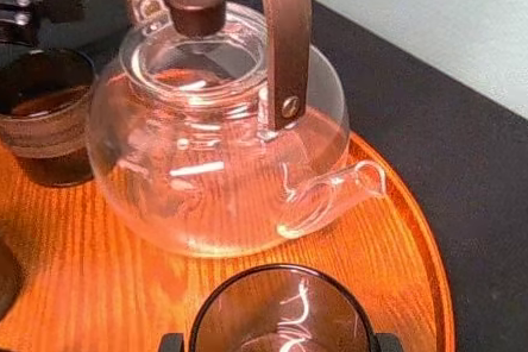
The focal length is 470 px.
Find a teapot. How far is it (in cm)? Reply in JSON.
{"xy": [219, 131], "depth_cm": 21.0}
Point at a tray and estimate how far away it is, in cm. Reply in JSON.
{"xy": [100, 297], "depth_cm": 24.9}
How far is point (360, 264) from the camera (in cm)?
25.6
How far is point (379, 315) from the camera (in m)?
0.24
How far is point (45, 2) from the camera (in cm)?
23.4
